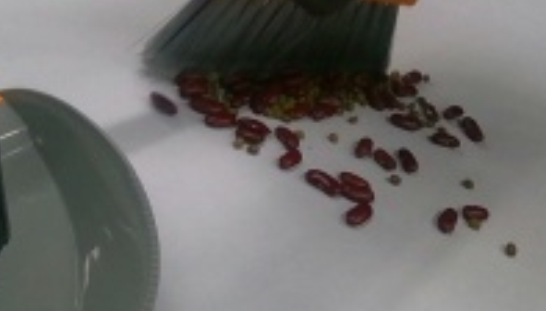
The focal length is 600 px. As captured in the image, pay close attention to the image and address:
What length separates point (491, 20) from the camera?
46.5 cm

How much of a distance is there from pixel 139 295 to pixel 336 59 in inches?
7.90

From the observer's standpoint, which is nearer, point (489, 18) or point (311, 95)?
point (311, 95)

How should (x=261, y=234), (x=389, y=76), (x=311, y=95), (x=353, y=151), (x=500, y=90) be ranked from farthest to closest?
(x=500, y=90) > (x=389, y=76) > (x=311, y=95) > (x=353, y=151) > (x=261, y=234)

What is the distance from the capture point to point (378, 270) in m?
0.246

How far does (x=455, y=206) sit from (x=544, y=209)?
50 mm

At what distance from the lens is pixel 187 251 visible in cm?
22.6

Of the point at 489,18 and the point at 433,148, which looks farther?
the point at 489,18

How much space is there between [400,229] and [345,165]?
0.134 ft

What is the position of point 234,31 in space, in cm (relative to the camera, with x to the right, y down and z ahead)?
(-2.0, -6.2, 29.8)

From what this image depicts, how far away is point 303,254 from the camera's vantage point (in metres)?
0.241

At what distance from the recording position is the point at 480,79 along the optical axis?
0.388m

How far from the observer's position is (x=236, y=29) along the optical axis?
29.7 cm

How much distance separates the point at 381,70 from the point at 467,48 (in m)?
0.098

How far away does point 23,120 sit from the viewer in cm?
24.1

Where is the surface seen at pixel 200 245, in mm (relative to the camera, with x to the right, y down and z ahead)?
(-28, 34, 230)

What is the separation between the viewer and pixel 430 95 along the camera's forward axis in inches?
14.11

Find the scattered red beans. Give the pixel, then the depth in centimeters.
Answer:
(289, 159), 27.6 centimeters
